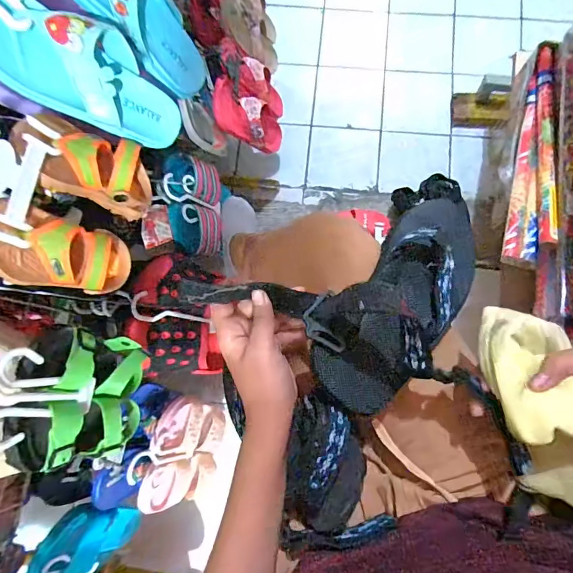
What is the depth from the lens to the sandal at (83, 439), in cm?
43.6
